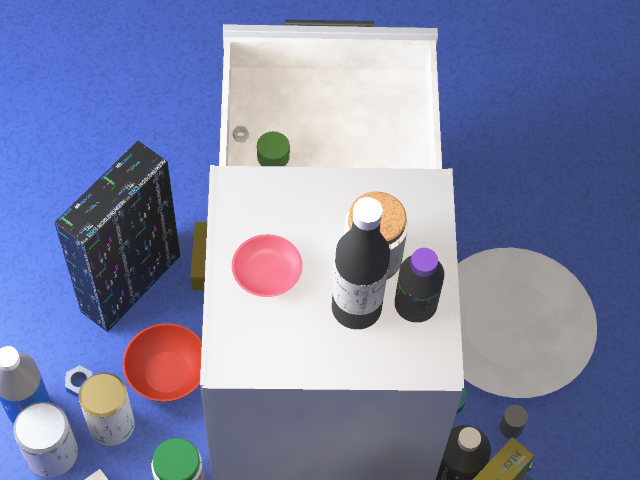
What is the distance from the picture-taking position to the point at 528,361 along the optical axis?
2034 mm

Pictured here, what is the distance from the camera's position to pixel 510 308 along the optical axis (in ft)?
6.809

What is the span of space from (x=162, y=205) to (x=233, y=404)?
428 mm

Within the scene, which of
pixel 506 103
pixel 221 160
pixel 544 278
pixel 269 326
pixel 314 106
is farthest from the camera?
pixel 506 103

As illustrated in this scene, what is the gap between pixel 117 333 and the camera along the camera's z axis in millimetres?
2042

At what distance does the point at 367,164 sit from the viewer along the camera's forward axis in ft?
5.922

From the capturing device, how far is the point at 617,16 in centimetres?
235.5

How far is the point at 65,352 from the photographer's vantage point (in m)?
2.025

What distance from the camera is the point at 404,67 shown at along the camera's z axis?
1.874 meters

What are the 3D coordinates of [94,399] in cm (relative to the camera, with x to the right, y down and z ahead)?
(-30.8, 21.8, 186.1)

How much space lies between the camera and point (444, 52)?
2308 millimetres

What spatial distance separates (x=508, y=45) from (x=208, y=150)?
548 mm

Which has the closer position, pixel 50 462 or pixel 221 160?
pixel 221 160

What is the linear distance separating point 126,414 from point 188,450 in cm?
11.4

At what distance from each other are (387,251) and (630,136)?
887 millimetres

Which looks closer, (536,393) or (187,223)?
(536,393)

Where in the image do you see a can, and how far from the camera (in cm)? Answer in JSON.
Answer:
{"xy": [107, 409], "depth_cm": 185.4}

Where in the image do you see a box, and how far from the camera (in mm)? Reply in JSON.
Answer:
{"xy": [120, 235], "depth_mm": 1877}

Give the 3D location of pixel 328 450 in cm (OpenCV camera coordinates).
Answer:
(1.1, 27.0, 174.5)
